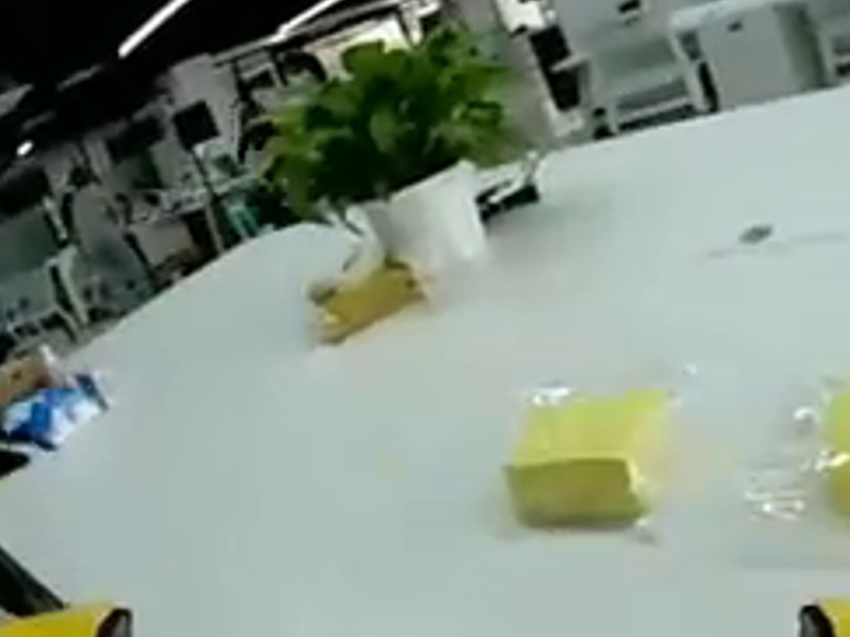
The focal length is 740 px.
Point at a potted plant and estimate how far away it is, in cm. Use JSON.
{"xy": [393, 138], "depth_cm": 87.0}
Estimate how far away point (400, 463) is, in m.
0.572
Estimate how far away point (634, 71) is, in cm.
361.3
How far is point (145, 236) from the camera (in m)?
5.749
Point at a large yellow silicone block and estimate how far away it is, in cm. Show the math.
Pixel: (585, 460)
Opposite edges: (512, 458), (659, 458)
Size in the image = 659 - 512 = 147 px
Actual size ≈ 8.8 cm
Depth = focal length * actual size / size in the image = 740 * 8.8 / 147 = 44.3 cm
